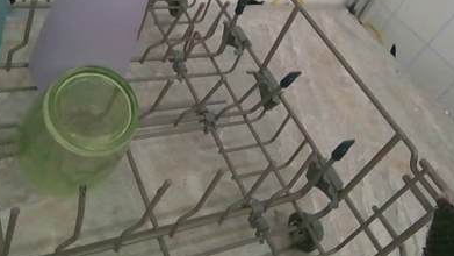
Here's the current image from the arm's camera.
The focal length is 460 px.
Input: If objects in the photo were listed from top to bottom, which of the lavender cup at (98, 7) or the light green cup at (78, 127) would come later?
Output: the light green cup
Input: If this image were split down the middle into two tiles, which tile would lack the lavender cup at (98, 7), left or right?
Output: right
